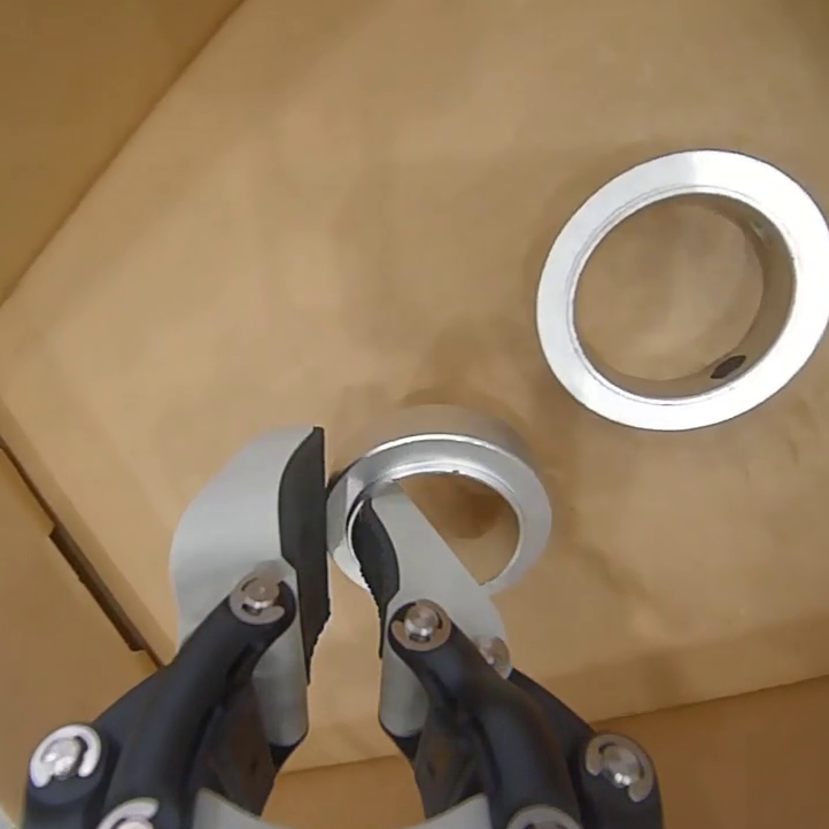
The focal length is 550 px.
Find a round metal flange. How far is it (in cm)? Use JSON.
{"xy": [765, 199], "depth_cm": 8.8}
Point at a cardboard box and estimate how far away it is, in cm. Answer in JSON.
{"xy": [122, 173], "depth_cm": 14.8}
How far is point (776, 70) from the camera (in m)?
0.088
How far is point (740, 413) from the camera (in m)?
0.101
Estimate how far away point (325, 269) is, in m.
0.135
